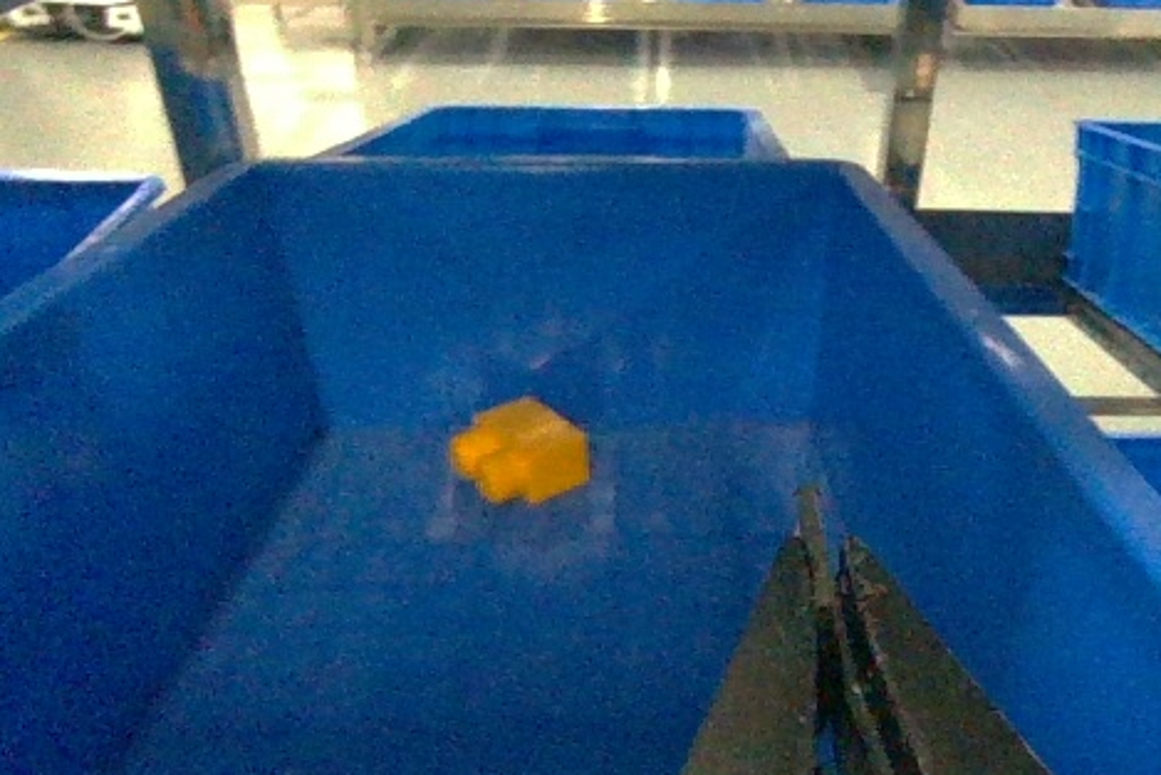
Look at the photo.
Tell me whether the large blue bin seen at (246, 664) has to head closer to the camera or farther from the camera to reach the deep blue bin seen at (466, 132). farther
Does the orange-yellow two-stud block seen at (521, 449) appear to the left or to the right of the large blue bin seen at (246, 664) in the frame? right
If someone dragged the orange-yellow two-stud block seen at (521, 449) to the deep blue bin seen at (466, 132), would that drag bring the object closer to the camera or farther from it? farther
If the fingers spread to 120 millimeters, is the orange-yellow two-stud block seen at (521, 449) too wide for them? no
